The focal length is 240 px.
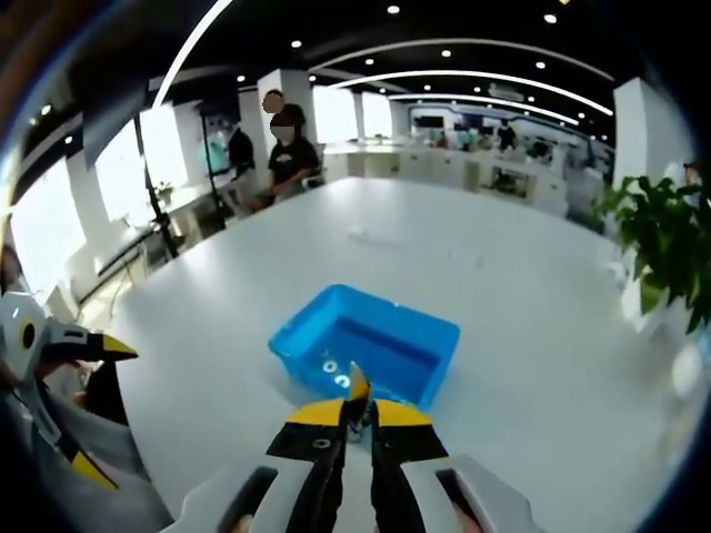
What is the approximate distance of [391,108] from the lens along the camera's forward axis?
4482 millimetres

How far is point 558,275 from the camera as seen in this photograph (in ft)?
1.177

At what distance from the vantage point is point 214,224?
218.2cm

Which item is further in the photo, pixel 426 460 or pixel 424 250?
pixel 424 250

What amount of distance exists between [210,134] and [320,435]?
202.0cm

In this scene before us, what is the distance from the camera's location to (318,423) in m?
0.075

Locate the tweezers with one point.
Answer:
(356, 388)

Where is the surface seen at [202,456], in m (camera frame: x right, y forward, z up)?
(-0.168, 0.158, -0.187)

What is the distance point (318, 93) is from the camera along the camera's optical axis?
11.348ft

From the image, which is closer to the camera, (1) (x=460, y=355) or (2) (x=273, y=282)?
(1) (x=460, y=355)

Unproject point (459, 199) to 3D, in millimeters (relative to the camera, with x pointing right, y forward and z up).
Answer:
(355, 737, 296)

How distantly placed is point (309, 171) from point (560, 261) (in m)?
1.908

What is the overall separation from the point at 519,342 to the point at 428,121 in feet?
16.223

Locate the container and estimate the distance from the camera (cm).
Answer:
(367, 345), 28.0 cm

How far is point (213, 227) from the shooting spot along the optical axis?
2.187 m

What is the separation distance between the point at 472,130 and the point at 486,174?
1558mm

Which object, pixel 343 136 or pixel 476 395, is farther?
pixel 343 136

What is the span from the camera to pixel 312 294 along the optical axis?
373mm

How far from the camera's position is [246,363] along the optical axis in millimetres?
267
